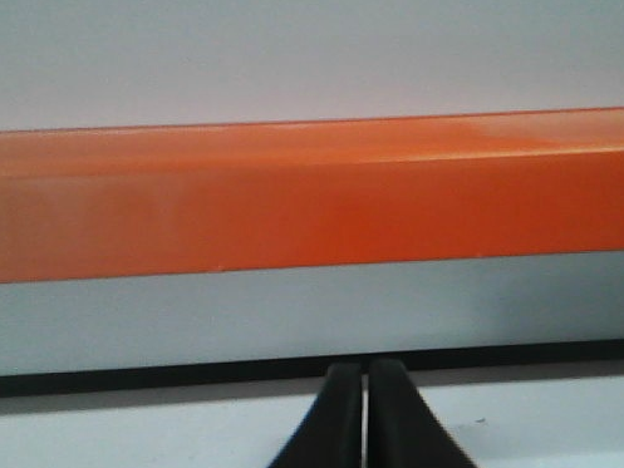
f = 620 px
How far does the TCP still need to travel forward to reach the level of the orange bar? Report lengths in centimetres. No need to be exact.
1 centimeter.
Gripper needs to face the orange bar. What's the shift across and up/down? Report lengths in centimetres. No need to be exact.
Left by 4 centimeters; up by 4 centimeters.
